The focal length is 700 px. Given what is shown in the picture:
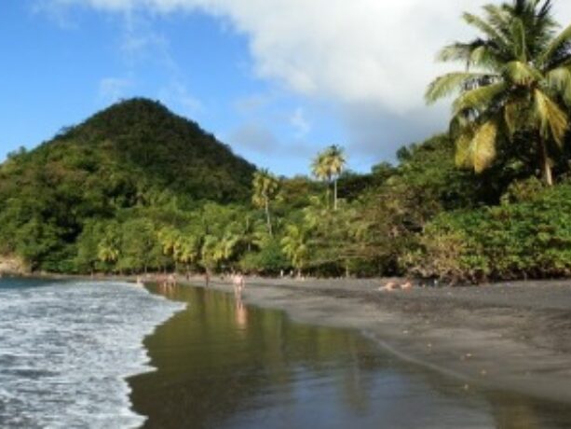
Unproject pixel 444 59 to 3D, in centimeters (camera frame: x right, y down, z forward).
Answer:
(585, -570, 2581)

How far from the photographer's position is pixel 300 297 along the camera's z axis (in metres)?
35.0

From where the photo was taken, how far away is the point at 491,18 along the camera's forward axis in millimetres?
25283

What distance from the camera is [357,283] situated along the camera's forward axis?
129ft

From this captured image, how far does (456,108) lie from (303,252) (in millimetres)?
30748

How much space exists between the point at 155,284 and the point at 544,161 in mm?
49605

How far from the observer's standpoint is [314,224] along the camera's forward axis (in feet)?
178

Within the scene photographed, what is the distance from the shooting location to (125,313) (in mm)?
29161

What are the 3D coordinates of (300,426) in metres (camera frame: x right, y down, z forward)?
(0.18, 2.51, 8.26)

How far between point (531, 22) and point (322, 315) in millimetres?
12614

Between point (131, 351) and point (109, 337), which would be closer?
point (131, 351)

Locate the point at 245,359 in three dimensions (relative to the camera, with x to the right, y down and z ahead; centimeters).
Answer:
(-82, 298, 1428)

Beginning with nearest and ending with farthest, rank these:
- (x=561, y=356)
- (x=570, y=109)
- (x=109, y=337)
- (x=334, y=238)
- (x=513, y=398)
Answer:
1. (x=513, y=398)
2. (x=561, y=356)
3. (x=109, y=337)
4. (x=570, y=109)
5. (x=334, y=238)

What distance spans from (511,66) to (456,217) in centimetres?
675

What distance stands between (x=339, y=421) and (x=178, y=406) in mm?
2721

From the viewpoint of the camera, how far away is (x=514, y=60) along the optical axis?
24.4 meters

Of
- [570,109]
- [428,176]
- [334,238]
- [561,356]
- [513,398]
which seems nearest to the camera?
[513,398]

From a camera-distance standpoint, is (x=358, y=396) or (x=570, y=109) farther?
(x=570, y=109)

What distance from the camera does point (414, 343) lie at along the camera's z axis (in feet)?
48.4

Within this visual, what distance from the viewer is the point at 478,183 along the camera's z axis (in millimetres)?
29765

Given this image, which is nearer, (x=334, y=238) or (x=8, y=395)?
(x=8, y=395)

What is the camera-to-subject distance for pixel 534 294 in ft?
69.0

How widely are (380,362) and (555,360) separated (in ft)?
10.2
